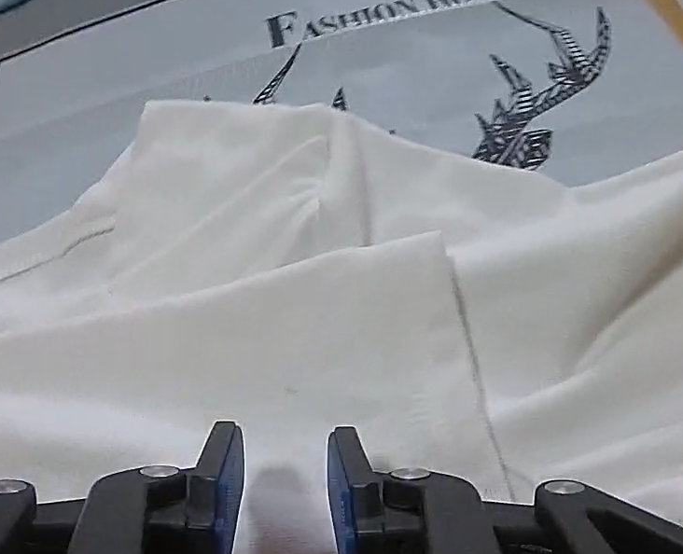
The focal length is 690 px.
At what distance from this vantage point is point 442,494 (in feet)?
0.306

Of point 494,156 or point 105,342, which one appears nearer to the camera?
point 105,342

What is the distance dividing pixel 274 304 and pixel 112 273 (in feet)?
0.378

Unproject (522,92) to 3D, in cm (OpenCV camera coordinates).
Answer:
(7.8, -7.8, 28.5)

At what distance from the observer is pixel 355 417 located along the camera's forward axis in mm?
168

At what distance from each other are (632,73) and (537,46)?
4.5cm

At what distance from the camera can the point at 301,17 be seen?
34.3cm

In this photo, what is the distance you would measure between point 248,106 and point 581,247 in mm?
152

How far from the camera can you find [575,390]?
0.676ft

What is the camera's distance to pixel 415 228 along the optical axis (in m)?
0.245

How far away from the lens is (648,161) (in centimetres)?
25.2

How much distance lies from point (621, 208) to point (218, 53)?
0.212 m

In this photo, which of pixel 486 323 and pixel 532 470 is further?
pixel 486 323

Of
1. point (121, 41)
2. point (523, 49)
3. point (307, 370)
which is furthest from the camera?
point (121, 41)

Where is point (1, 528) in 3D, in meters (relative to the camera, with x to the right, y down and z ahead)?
(-0.040, 0.030, 0.074)

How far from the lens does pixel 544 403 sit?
20.4cm

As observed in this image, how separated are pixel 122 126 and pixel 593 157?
214 mm

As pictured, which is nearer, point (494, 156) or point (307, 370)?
point (307, 370)

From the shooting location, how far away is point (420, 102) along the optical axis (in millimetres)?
293

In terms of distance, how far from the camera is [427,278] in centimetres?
18.1

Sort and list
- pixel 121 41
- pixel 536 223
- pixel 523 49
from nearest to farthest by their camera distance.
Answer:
pixel 536 223 < pixel 523 49 < pixel 121 41

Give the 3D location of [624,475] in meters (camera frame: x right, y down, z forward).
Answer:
(0.083, 0.057, 0.188)

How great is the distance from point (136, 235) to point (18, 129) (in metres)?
0.126
